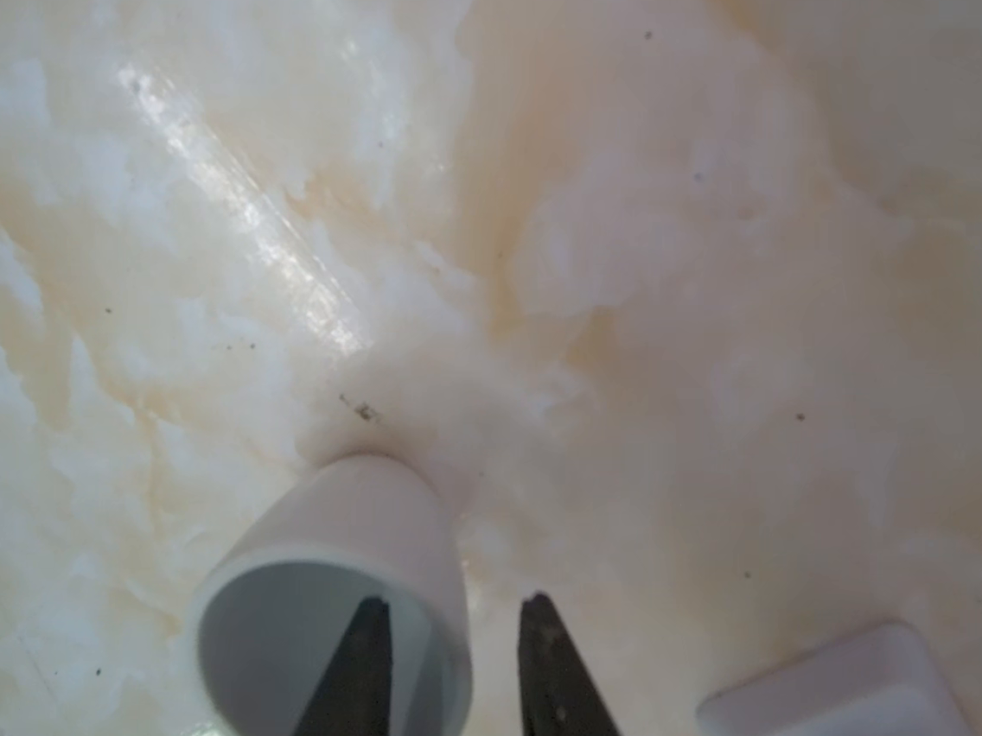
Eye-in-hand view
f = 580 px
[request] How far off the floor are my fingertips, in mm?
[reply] The drop is 29 mm.
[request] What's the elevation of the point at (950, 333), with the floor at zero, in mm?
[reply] It's 0 mm up.
